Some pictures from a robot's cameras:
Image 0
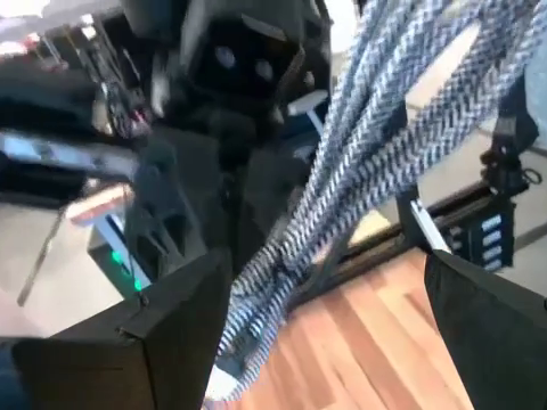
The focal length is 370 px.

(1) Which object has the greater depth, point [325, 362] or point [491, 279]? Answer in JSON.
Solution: {"answer": "point [325, 362]"}
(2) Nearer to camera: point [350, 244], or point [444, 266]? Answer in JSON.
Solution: {"answer": "point [444, 266]"}
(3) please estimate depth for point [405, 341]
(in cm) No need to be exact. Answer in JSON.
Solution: {"answer_cm": 58}
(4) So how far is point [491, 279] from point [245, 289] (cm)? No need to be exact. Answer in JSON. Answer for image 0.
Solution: {"answer_cm": 7}
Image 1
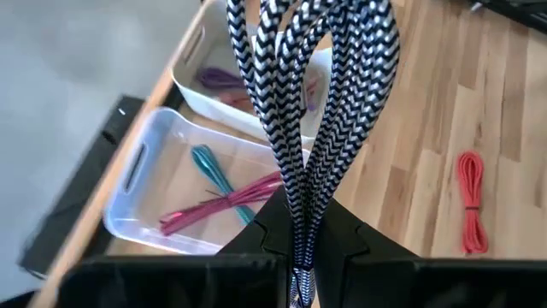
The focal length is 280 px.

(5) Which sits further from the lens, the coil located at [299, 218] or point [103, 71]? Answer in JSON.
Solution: {"answer": "point [103, 71]"}
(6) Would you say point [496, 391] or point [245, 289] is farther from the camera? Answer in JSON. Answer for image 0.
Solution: {"answer": "point [245, 289]"}
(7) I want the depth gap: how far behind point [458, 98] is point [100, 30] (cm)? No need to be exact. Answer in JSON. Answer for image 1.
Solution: {"answer_cm": 80}
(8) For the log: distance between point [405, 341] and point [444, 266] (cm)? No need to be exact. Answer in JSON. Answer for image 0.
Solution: {"answer_cm": 55}
